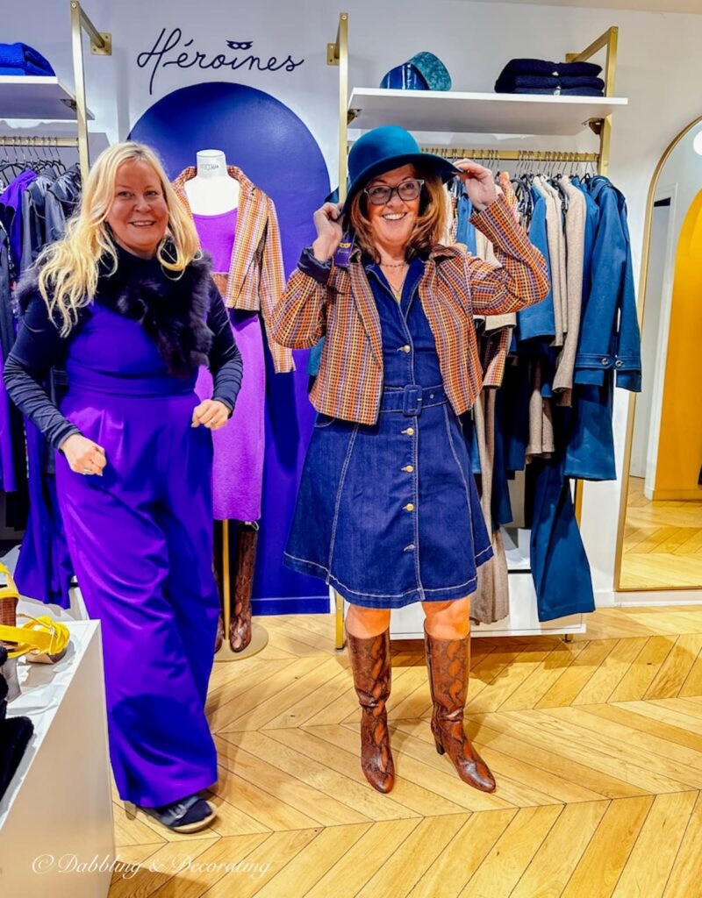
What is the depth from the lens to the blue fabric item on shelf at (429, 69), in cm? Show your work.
Edges: (418, 52), (447, 91)
True size across the line of sight: about 16.0 cm
Apparent size = sqrt((447 - 418)^2 + (91 - 52)^2) = 49 px
Focal length: about 750 px
Depth = focal length * true size / apparent size = 750 * 16.0 / 49 = 244.9 cm
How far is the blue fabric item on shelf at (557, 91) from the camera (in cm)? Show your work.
Edges: (496, 92), (604, 96)
True size across the line of sight: about 36.3 cm
Apparent size = sqrt((604 - 496)^2 + (96 - 92)^2) = 108 px
Depth = focal length * true size / apparent size = 750 * 36.3 / 108 = 252.1 cm
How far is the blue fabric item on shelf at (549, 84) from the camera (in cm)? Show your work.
Edges: (496, 84), (604, 86)
True size across the line of sight: about 36.3 cm
Apparent size = sqrt((604 - 496)^2 + (86 - 84)^2) = 108 px
Depth = focal length * true size / apparent size = 750 * 36.3 / 108 = 252.1 cm
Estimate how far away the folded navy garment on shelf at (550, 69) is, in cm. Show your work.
Edges: (503, 68), (601, 68)
True size across the line of sight: about 33.0 cm
Apparent size = 601 - 503 = 98 px
Depth = focal length * true size / apparent size = 750 * 33.0 / 98 = 252.6 cm
